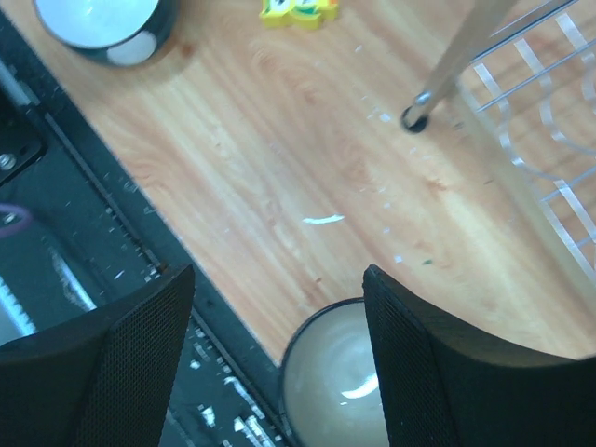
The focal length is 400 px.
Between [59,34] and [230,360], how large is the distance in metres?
0.306

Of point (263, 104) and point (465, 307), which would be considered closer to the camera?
point (465, 307)

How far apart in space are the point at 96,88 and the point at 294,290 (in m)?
0.269

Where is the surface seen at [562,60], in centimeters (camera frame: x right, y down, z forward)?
(23.4, -14.3, 35.2)

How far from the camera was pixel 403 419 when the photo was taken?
9.4cm

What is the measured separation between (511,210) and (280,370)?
0.234m

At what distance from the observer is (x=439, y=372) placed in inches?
2.83

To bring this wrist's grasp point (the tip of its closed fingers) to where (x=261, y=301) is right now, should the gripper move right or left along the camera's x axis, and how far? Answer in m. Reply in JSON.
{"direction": "left", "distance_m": 0.024}

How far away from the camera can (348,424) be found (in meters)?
0.304

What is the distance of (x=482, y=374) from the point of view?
5.6cm

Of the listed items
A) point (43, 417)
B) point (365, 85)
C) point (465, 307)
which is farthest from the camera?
point (365, 85)

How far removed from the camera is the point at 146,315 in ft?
0.333

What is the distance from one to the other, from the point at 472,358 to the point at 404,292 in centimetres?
4.8

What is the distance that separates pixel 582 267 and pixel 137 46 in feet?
1.228

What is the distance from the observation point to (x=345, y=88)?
0.363 metres

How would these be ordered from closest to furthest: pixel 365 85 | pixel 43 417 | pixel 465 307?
pixel 43 417
pixel 465 307
pixel 365 85

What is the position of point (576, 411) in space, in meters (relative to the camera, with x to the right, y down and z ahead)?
(0.029, 0.020, 0.042)

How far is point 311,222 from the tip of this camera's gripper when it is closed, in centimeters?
20.4

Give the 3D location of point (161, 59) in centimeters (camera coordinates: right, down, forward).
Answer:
(-13.0, -15.7, 37.8)

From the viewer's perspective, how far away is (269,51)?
0.371 meters

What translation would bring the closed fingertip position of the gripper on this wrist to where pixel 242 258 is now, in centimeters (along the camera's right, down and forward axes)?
(-4.1, 1.2, 20.3)

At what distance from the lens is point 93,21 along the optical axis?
0.347 meters

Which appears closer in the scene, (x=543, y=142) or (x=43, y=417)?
(x=43, y=417)

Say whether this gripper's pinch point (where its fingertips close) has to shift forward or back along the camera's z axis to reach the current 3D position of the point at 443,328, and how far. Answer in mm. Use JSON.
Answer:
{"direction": "back", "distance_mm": 62}

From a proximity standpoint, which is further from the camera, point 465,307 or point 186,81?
point 186,81

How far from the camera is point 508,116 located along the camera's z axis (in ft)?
1.152

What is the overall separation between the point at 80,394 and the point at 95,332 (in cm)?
1.4
